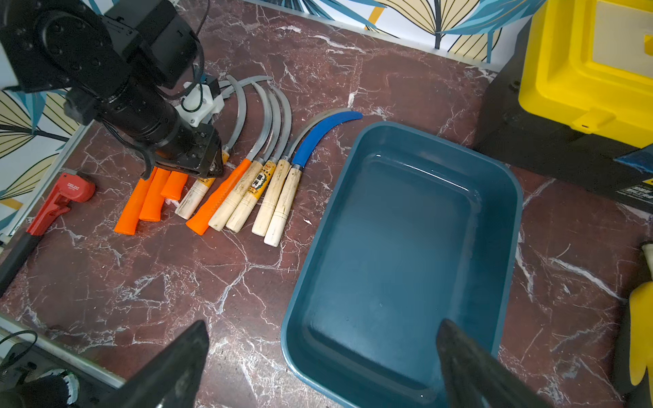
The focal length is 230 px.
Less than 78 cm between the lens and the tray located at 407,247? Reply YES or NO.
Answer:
YES.
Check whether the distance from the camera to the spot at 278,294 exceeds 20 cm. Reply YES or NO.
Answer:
YES.
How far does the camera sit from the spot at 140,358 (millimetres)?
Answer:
The spot at 140,358 sits about 340 mm away.
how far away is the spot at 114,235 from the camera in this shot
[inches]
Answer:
About 15.4 in from the camera.
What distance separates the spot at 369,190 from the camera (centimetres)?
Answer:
Close to 39.9 cm.
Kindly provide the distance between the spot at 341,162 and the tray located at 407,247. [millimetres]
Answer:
Close to 176 mm.
